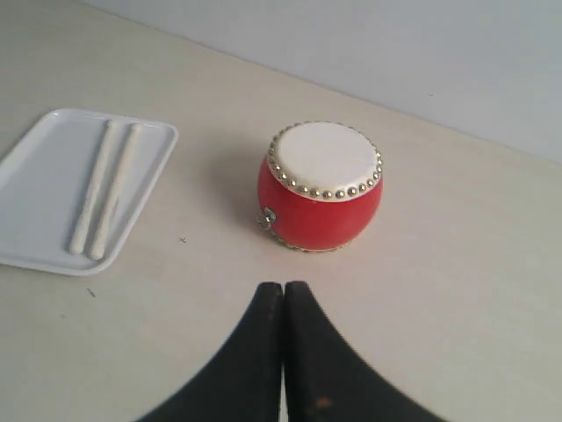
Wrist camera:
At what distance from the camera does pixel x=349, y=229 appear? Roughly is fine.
0.44 m.

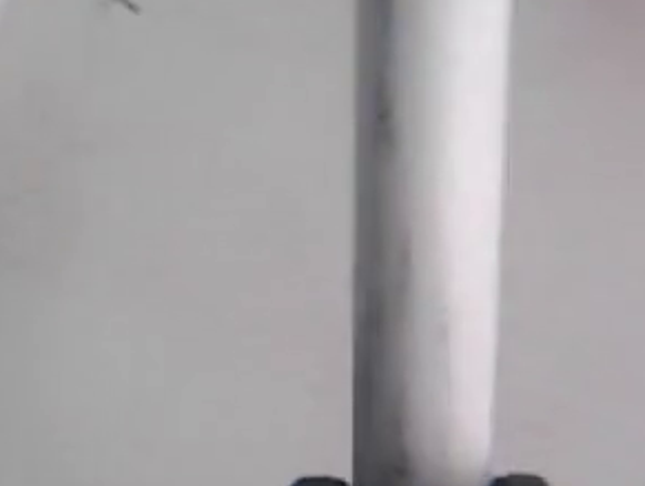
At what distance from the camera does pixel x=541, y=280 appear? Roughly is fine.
0.22 m.

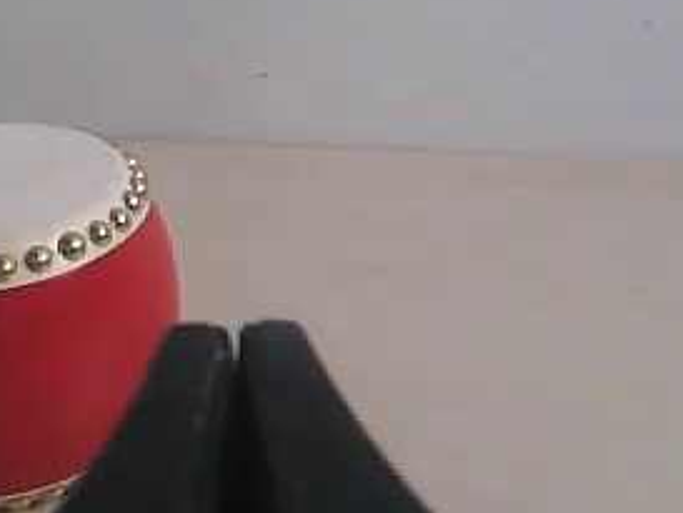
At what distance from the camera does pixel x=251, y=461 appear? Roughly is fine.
0.10 m.

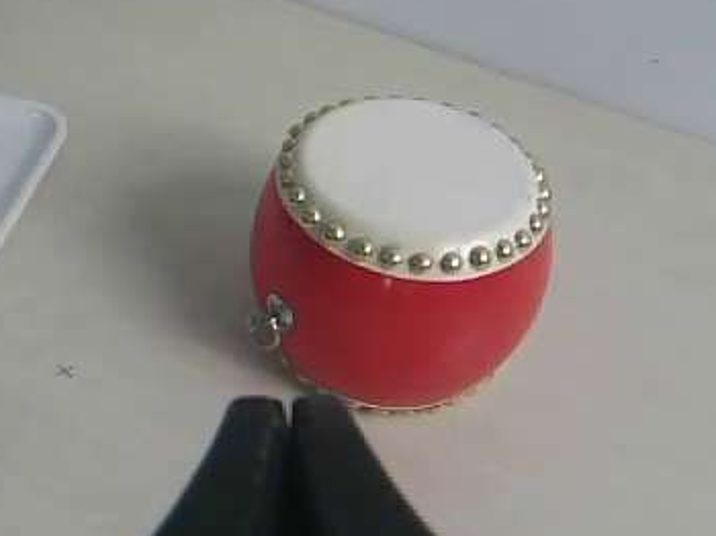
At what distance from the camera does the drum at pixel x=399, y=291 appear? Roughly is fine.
0.41 m.

